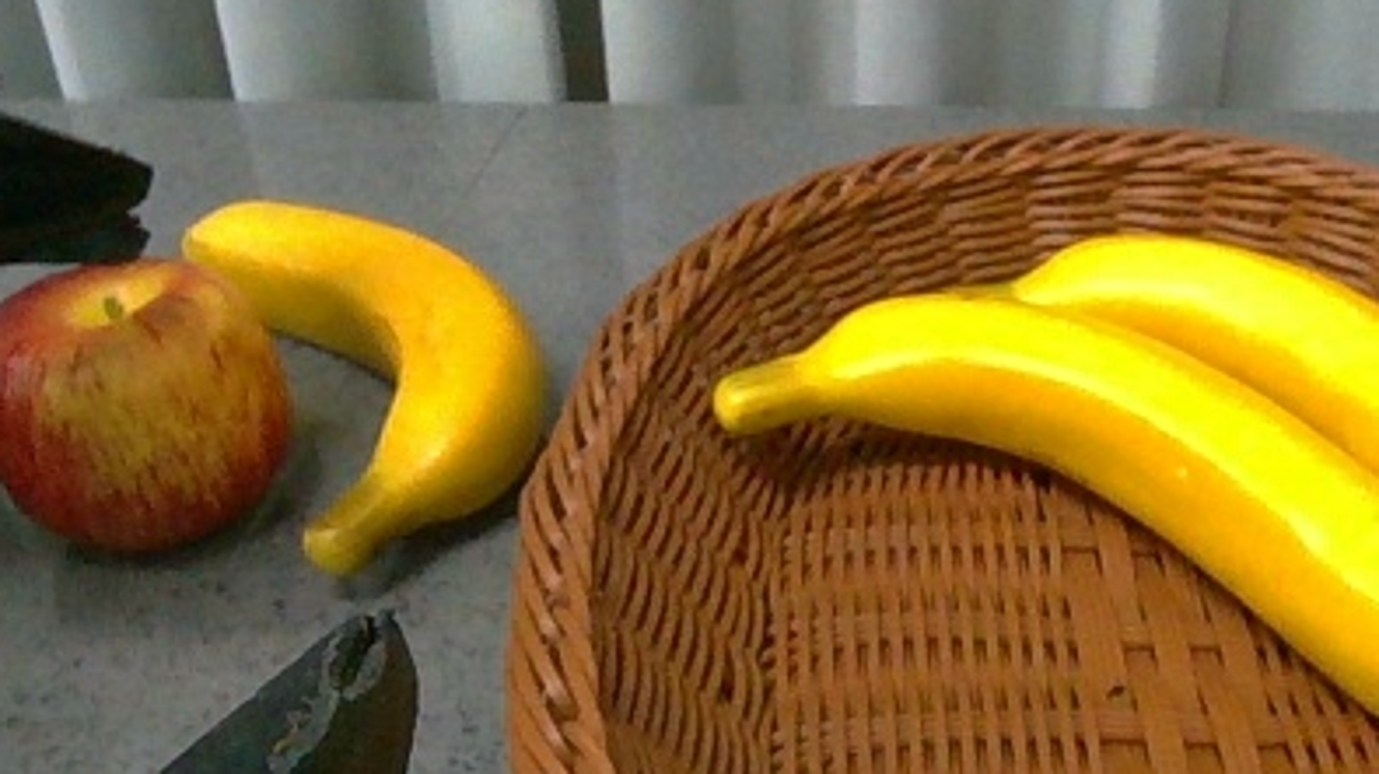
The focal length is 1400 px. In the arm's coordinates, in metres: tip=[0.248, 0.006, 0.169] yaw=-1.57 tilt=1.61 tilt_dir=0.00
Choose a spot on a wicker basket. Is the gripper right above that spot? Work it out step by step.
Wicker basket: at (649, 698)
Spot straight below the gripper: below the picture
Gap right in the picture ≈ -0.043 m
Gap up in the picture ≈ 0.119 m
Picture right, in the arm's axes = (cos(yaw), sin(yaw)) = (cos(-1.57), sin(-1.57)) = (0.001, -1.000)
Picture up, in the arm's axes = (-sin(yaw), cos(yaw)) = (1.000, 0.001)
Move = gap right · picture right + gap up · picture up = -0.043 · (0.001, -1.000) + 0.119 · (1.000, 0.001) = (0.119, 0.043) m
Target = tip + move = (0.248, 0.006) + (0.119, 0.043) = (0.367, 0.049) m
Distance to move = √(0.119² + 0.043²) = 0.127 m
Lined up (within 0.02 m)? 0.127 ≥ 0.02, so no
